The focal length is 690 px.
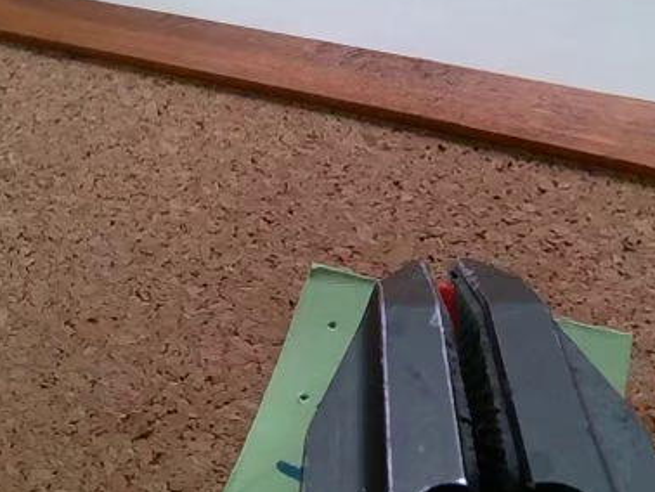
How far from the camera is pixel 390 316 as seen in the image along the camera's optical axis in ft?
0.291

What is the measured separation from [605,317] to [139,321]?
79 millimetres

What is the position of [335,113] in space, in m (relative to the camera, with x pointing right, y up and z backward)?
(0.002, 0.028, -0.145)

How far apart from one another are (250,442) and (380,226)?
0.046 metres

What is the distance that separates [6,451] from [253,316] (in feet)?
0.145

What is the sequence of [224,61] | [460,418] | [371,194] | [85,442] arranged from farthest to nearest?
[224,61]
[371,194]
[85,442]
[460,418]

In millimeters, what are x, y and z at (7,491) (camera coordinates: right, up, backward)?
(-48, -37, -104)

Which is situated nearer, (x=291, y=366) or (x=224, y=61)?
(x=291, y=366)

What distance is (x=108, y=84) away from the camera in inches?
6.25

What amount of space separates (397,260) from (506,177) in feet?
0.093

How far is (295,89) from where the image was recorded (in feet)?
0.485

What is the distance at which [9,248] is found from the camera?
13.2 centimetres

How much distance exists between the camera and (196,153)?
14.2 cm

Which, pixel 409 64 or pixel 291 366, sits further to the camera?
pixel 409 64

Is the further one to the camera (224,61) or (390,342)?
(224,61)

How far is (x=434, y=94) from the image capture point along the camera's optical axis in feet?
0.469

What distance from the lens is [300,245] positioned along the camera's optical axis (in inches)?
4.94

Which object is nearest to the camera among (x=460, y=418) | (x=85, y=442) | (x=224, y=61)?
(x=460, y=418)

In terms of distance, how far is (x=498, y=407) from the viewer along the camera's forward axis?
0.060 meters

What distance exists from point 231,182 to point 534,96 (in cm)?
6.5

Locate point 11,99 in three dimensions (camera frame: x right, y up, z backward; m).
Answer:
(-0.073, 0.034, -0.158)

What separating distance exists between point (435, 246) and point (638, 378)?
1.57 inches

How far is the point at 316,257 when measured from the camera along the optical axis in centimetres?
12.4
